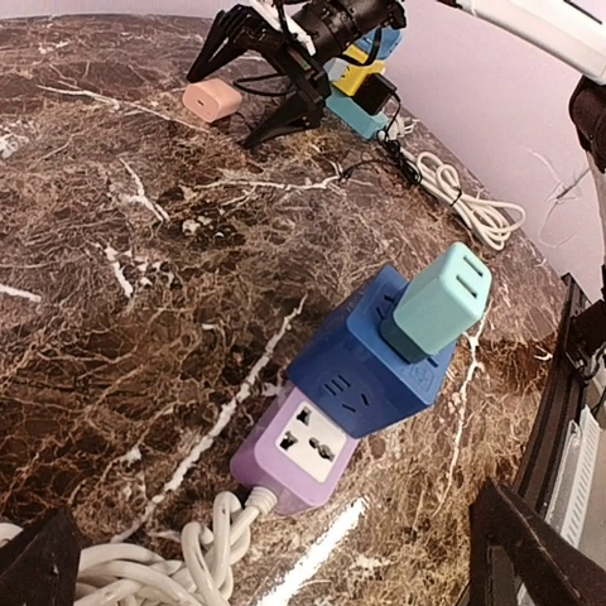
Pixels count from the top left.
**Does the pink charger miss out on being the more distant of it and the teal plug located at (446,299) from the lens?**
no

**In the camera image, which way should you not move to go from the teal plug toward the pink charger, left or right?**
right

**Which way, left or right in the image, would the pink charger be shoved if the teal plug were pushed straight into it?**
left

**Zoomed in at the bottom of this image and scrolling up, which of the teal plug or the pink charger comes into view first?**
the teal plug

